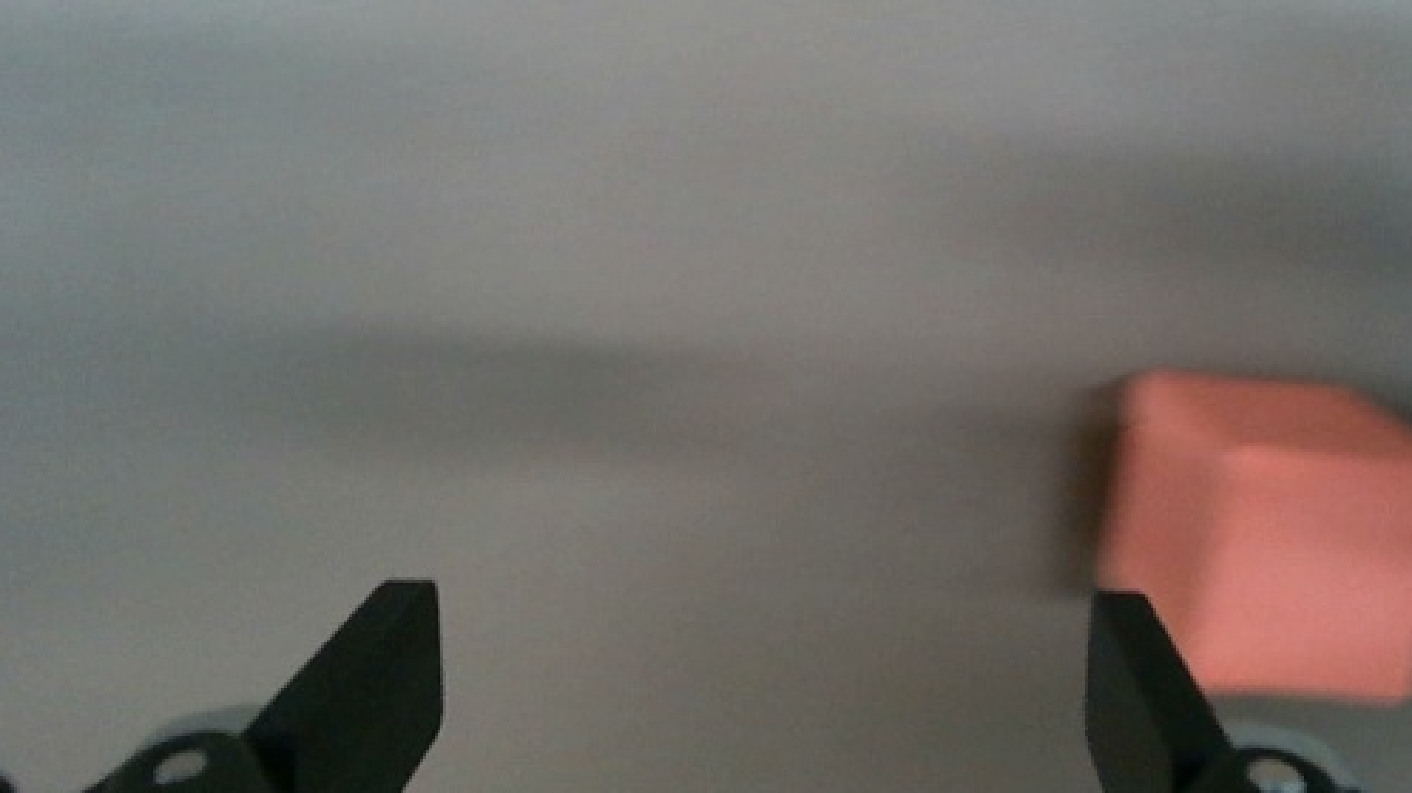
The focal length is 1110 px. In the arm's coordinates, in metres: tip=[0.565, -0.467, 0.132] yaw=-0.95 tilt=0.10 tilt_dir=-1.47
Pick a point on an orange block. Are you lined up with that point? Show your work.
Orange block: at (1277, 510)
Spot straight below the gripper: (754, 397)
Gap right in the image ≈ 0.119 m
Gap up in the image ≈ -0.015 m
Image right, in the arm's axes = (cos(yaw), sin(yaw)) = (cos(-0.95), sin(-0.95)) = (0.582, -0.813)
Image up, in the arm's axes = (-sin(yaw), cos(yaw)) = (0.813, 0.582)
Move = gap right * image right + gap up * image up = 0.119 * (0.582, -0.813) + (-0.015) * (0.813, 0.582) = (0.057, -0.105) m
Target = tip + move = (0.565, -0.467) + (0.057, -0.105) = (0.622, -0.572) m
Length of the move = sqrt(0.057^2 + (-0.105)^2) = 0.119 m
Lined up (within 0.02 m)? 0.119 >= 0.02, so no
